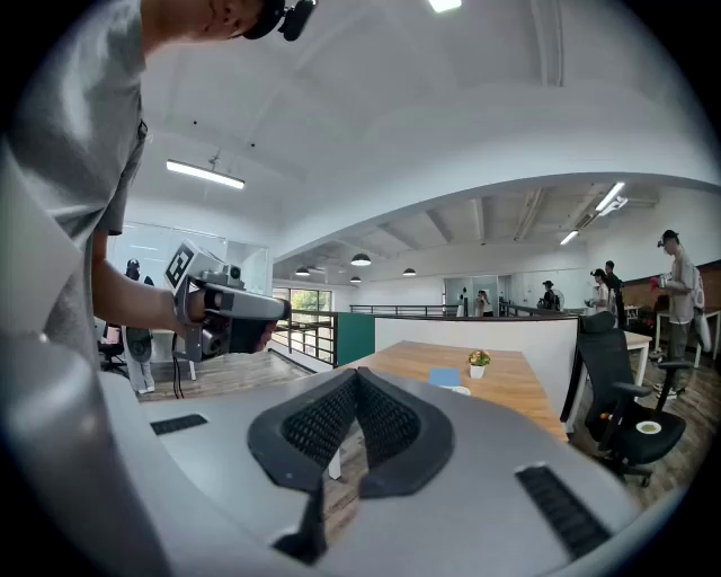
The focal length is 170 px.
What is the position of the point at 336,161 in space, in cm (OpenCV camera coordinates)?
(-45.0, -216.9, 258.5)

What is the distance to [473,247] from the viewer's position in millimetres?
5741

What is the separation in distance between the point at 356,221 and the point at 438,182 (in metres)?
1.110

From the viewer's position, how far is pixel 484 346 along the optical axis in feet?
3.743

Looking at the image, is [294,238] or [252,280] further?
[252,280]

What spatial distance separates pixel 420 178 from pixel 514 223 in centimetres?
493.7

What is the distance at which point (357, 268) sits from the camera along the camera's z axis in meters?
7.271

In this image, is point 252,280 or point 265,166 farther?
point 252,280

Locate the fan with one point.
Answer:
[457, 390]

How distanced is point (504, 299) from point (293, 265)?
25.785 feet

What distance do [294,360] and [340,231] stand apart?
2389mm

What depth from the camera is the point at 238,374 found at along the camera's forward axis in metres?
2.107

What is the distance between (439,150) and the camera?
151.4cm

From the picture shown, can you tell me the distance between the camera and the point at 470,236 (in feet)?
17.807

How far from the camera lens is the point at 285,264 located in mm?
5680

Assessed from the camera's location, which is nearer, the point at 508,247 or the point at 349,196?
the point at 349,196

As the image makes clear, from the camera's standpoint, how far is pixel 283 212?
364.2cm

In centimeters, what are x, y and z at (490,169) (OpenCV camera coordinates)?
(120.4, -108.7, 118.5)
